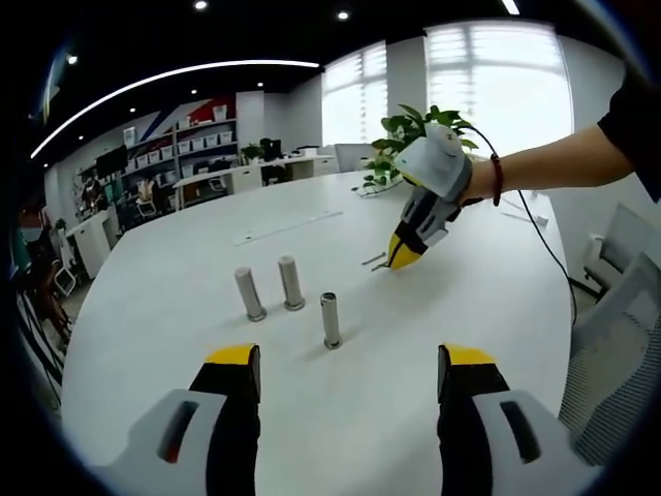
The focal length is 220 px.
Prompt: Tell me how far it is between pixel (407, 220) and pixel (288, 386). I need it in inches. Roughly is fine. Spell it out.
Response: ten inches

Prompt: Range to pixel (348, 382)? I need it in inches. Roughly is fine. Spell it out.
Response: seven inches

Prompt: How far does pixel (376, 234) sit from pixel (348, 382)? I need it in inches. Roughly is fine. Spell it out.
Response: thirteen inches

